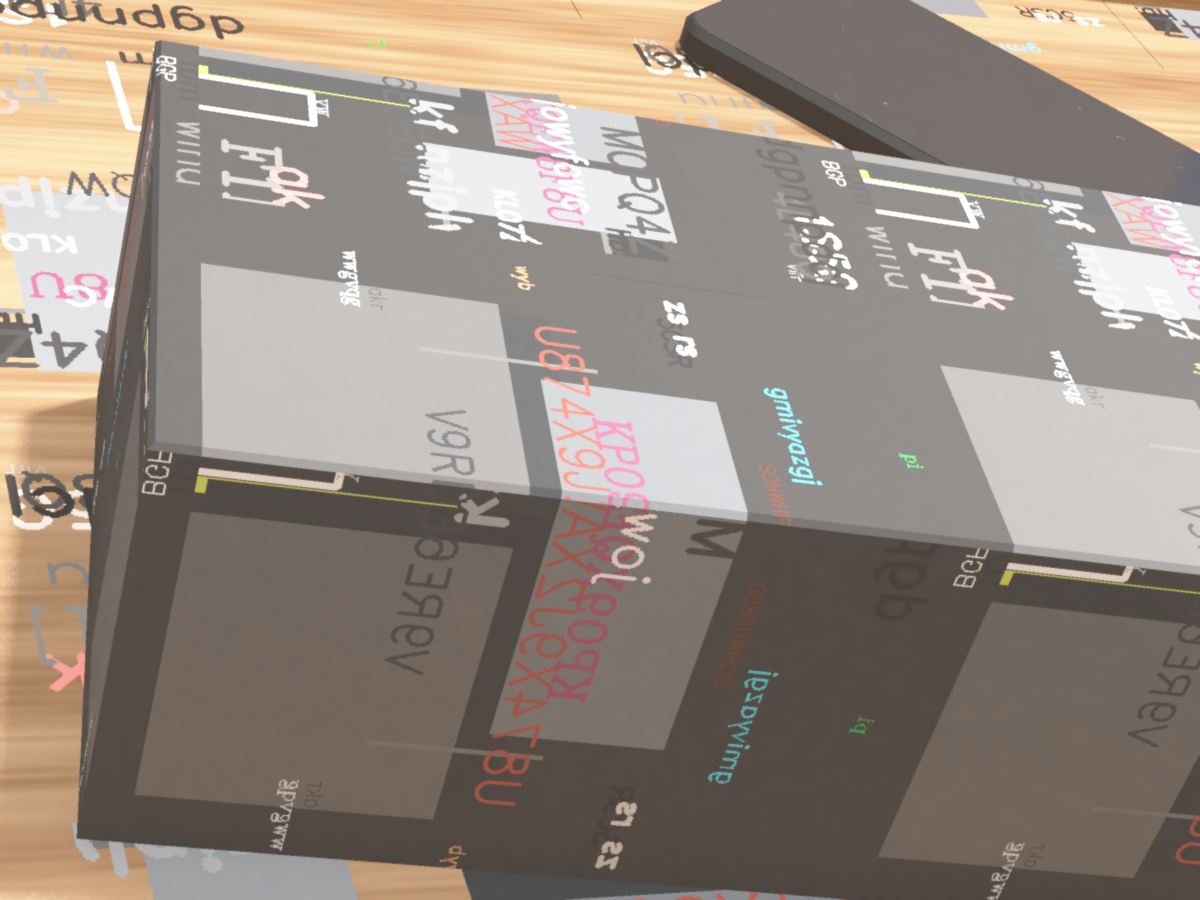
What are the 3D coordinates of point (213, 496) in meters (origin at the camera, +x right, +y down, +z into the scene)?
(-0.047, 0.006, 0.299)

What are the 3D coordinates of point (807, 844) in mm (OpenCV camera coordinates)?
(29, 56, 350)

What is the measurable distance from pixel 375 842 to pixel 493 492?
0.062 meters

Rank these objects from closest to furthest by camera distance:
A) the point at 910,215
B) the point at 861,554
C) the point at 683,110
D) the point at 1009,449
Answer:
the point at 861,554 → the point at 1009,449 → the point at 910,215 → the point at 683,110

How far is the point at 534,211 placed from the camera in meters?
0.359

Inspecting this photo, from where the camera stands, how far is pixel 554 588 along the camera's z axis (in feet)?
1.033

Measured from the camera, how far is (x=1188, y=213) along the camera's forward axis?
0.413 meters

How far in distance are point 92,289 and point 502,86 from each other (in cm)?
13.0

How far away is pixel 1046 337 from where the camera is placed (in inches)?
14.46

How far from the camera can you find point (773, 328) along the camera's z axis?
350 millimetres

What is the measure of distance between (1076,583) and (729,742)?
2.01 inches

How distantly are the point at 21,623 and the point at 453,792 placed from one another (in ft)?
0.241

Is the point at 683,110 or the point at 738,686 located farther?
the point at 683,110

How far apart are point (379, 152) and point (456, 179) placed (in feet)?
0.039

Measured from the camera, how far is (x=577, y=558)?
0.312m

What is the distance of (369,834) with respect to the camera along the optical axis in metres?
0.337

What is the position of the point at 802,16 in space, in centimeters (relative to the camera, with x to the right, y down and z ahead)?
(4.7, -10.2, 58.2)

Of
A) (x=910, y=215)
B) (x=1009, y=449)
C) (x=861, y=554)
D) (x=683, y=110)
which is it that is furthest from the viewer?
(x=683, y=110)

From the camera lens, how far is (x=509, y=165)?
36.8cm

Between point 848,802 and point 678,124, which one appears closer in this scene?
point 848,802

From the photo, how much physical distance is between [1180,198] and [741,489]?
0.270m

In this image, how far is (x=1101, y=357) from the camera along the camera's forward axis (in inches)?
14.43

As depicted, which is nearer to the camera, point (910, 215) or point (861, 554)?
point (861, 554)
